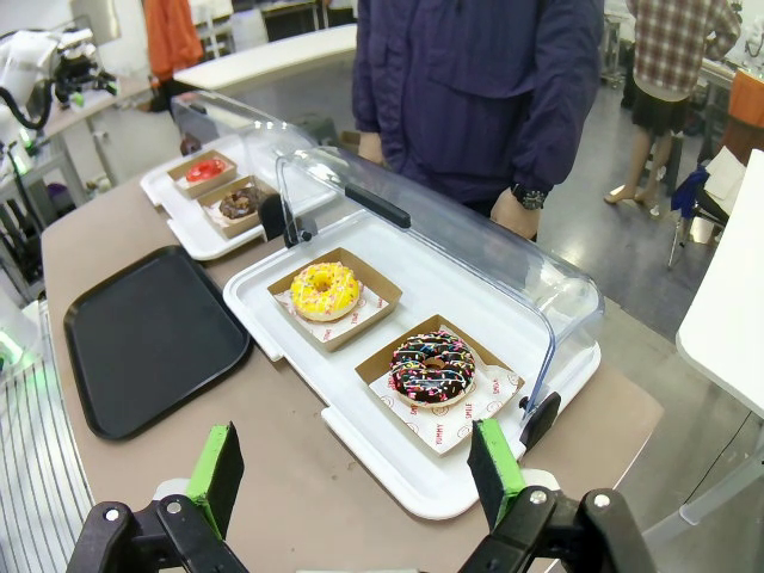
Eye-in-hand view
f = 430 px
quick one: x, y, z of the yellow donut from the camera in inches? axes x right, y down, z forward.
(-2.9, -0.3, 22.6)

